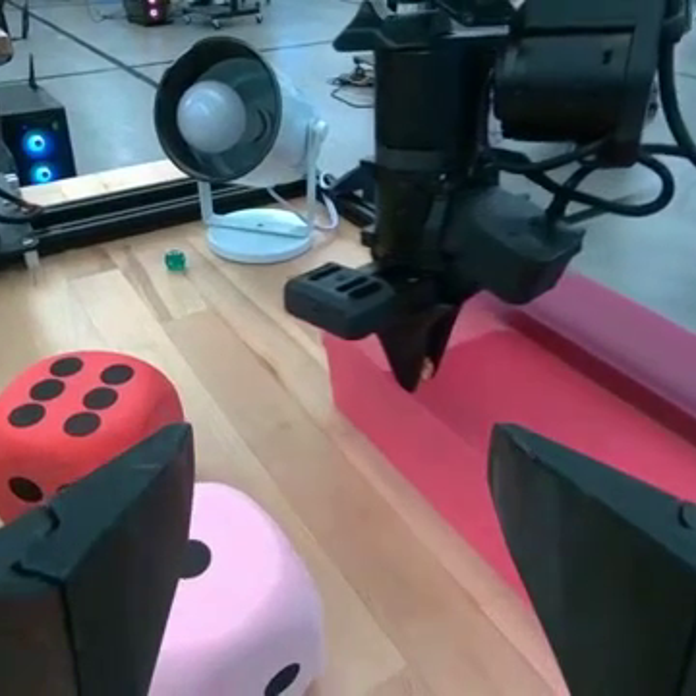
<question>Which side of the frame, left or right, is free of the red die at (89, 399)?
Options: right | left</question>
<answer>right</answer>
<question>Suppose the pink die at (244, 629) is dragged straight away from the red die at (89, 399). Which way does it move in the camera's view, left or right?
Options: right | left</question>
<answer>right</answer>
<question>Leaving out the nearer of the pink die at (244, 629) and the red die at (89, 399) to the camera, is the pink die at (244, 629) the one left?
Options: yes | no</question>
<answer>no</answer>
